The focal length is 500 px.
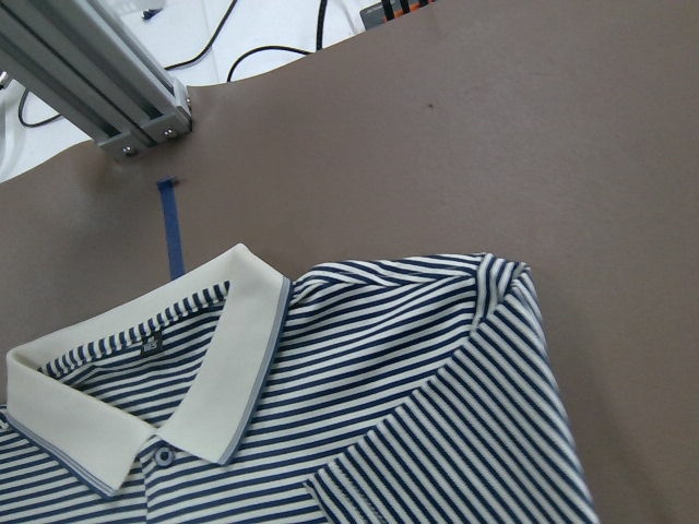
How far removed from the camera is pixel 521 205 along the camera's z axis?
11.27 inches

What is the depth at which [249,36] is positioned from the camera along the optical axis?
0.53m

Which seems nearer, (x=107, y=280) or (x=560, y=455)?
(x=560, y=455)

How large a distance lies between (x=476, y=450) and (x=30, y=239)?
0.34m

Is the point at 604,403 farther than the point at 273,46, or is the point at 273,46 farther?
the point at 273,46

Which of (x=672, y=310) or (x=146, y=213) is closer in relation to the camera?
(x=672, y=310)

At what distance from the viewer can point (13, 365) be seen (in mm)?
309

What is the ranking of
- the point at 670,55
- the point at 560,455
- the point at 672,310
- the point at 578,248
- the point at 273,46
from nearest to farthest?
the point at 560,455, the point at 672,310, the point at 578,248, the point at 670,55, the point at 273,46

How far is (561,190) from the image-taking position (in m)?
0.28

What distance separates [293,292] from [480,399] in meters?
0.12

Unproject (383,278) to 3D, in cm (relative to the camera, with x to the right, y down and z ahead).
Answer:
(1.9, 1.1, 28.7)

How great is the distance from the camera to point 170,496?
0.901 feet

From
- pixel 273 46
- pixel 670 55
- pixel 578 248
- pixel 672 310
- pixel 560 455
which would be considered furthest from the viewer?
pixel 273 46

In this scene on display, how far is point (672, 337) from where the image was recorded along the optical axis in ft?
0.81

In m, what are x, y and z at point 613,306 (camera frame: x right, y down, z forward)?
(0.134, 0.023, 0.257)

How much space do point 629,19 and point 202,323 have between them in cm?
31.9

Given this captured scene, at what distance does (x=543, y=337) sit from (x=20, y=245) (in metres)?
0.36

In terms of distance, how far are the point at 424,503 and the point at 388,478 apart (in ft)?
0.07

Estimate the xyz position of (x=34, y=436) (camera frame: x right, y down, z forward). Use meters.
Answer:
(-0.191, 0.106, 0.304)

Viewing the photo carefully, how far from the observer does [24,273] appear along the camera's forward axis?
0.36 m

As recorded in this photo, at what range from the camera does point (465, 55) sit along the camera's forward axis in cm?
32.7

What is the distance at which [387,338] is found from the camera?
27.1 cm

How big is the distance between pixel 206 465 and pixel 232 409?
0.107ft
